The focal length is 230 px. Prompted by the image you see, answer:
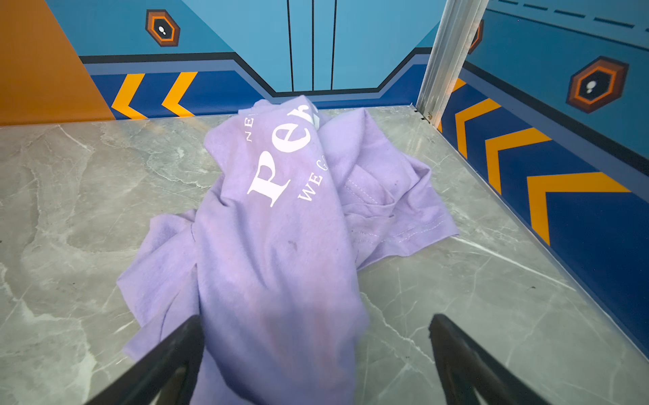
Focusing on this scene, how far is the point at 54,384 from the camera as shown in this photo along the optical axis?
0.476ft

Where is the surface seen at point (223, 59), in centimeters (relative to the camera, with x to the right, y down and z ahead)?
(-15.5, -21.1, 37.7)

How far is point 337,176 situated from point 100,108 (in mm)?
472

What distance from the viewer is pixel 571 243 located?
0.833 ft

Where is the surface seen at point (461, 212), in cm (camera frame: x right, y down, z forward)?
(15.8, 1.7, 24.8)

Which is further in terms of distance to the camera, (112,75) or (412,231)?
(112,75)

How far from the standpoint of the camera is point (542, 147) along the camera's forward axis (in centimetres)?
27.5

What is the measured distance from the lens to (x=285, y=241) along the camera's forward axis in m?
0.147

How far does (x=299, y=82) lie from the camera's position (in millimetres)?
415

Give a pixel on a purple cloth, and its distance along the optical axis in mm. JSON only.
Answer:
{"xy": [281, 210], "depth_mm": 154}

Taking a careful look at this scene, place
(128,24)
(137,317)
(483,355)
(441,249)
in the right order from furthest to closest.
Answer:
(128,24), (441,249), (137,317), (483,355)

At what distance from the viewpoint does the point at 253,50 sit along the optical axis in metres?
0.374

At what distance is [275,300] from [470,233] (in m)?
0.204

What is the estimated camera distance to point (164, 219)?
0.213 meters

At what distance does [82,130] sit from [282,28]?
13.55 inches

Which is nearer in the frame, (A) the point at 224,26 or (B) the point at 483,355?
(B) the point at 483,355

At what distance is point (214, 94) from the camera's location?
1.341 ft

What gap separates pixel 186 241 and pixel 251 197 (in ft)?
0.195
